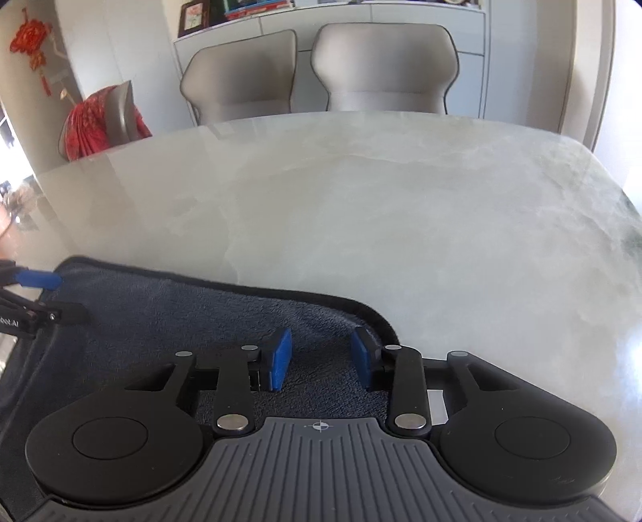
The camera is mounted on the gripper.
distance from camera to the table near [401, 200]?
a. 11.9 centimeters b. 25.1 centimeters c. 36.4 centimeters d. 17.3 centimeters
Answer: b
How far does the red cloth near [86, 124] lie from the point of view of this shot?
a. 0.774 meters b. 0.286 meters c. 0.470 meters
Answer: a
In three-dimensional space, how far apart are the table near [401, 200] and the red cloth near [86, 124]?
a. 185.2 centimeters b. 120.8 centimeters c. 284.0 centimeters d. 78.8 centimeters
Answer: b
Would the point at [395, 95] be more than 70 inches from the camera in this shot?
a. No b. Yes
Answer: a
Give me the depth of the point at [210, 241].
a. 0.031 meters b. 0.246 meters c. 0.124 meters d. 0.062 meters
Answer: b
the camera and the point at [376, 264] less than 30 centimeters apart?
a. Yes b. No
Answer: a
